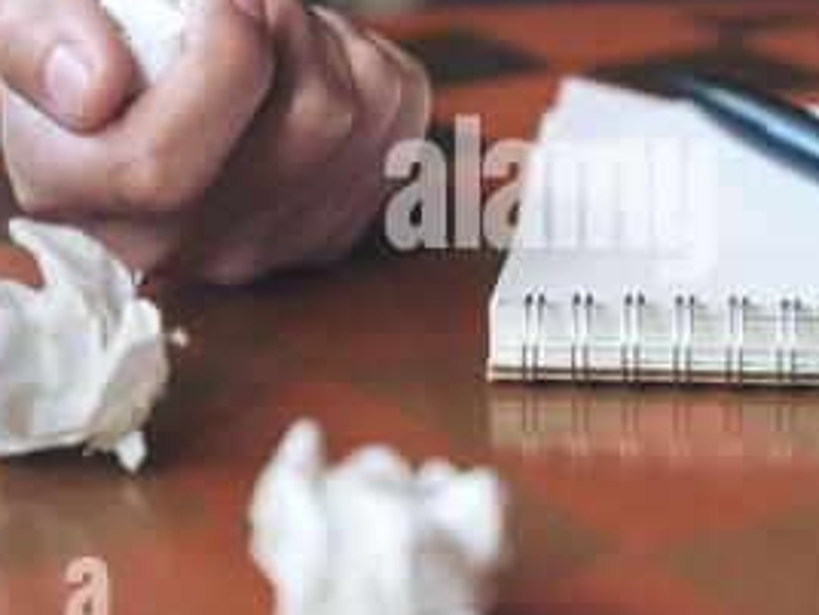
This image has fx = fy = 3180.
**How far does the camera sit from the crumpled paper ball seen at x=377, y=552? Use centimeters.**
roughly 50.0 centimeters

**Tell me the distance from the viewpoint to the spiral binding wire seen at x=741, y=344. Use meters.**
roughly 0.605 meters

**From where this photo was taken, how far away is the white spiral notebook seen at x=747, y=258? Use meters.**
roughly 0.637 meters

